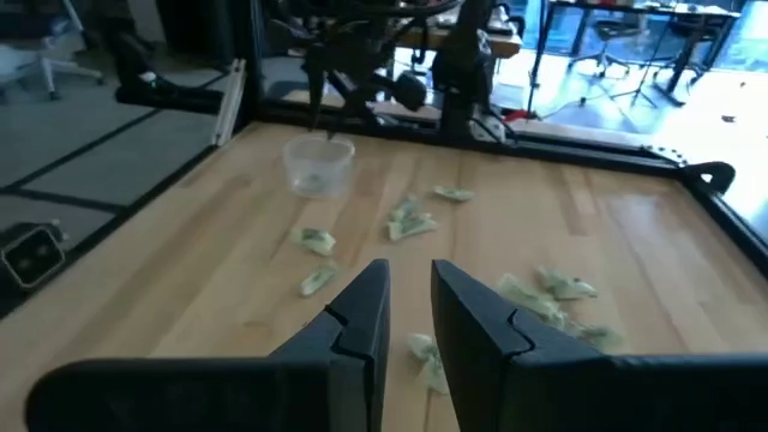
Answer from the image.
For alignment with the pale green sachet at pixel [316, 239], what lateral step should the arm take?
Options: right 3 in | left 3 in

left 3 in

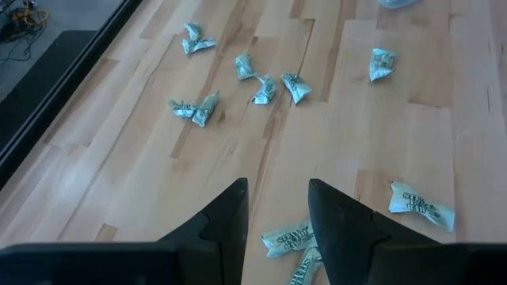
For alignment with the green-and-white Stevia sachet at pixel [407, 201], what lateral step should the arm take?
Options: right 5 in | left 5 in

right 5 in

